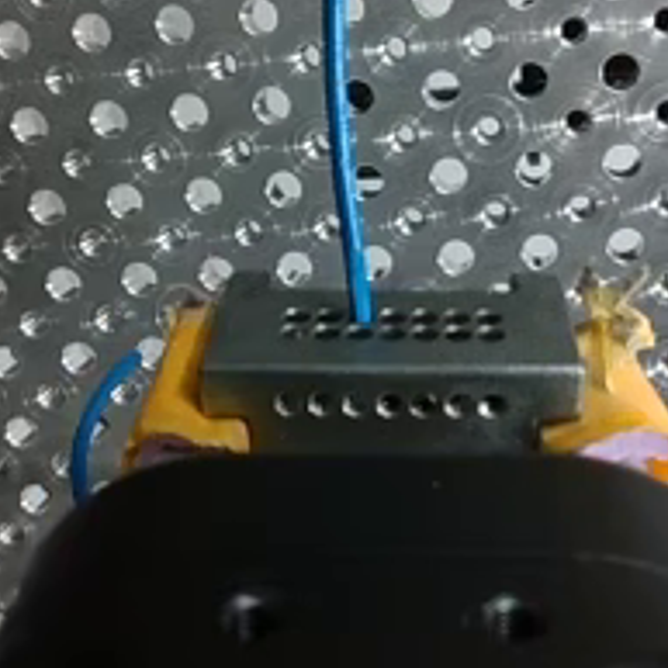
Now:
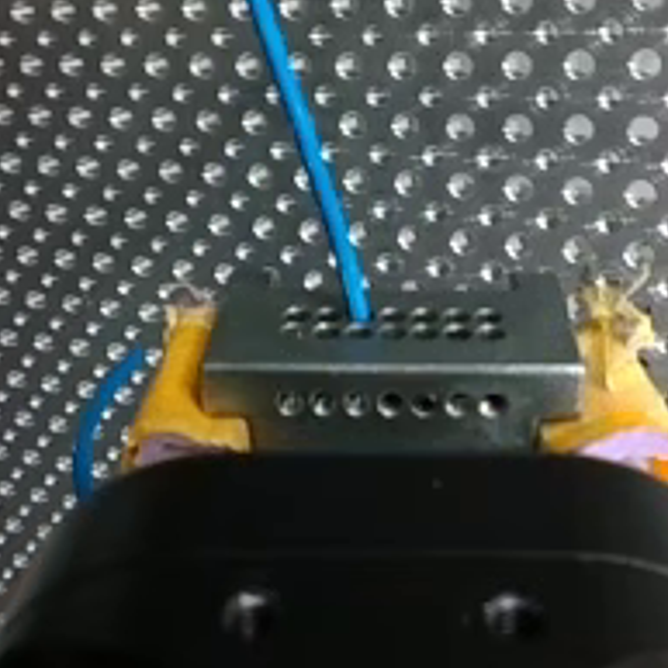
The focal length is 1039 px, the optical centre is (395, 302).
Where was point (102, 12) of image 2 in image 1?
out of view
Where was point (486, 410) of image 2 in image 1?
moved
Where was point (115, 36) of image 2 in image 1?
out of view
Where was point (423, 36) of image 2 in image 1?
out of view
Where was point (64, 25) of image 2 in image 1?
out of view
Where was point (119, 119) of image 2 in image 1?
out of view
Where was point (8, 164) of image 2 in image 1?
out of view
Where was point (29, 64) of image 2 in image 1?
out of view
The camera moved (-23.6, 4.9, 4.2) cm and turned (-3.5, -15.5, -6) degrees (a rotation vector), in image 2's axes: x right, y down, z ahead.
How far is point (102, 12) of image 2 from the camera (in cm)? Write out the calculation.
In image 1: out of view, so can't triangulate
Depth ≈ 40.4 cm
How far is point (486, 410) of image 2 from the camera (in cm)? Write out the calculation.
In image 1: it moved, so can't triangulate
Depth ≈ 11.9 cm
